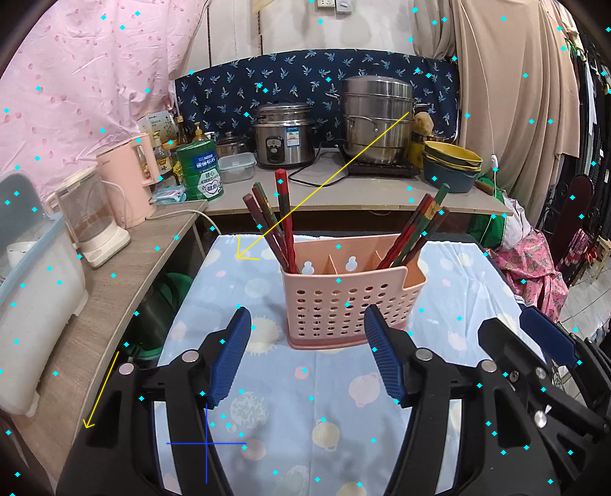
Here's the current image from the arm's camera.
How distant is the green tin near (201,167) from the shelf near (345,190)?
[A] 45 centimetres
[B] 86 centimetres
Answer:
[A] 45 centimetres
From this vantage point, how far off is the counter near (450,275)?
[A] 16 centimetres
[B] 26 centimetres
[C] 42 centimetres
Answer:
[C] 42 centimetres
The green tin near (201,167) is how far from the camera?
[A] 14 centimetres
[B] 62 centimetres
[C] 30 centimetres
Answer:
[B] 62 centimetres
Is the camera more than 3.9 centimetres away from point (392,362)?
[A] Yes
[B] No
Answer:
[A] Yes
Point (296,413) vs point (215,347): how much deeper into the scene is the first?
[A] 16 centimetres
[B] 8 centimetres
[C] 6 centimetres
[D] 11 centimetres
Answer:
[A] 16 centimetres
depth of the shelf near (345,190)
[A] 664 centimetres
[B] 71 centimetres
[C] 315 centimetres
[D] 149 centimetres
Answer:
[B] 71 centimetres
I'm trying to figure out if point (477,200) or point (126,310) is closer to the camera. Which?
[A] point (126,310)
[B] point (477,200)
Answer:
[A] point (126,310)
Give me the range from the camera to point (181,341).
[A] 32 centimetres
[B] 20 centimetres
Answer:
[A] 32 centimetres
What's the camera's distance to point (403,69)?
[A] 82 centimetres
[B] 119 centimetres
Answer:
[A] 82 centimetres
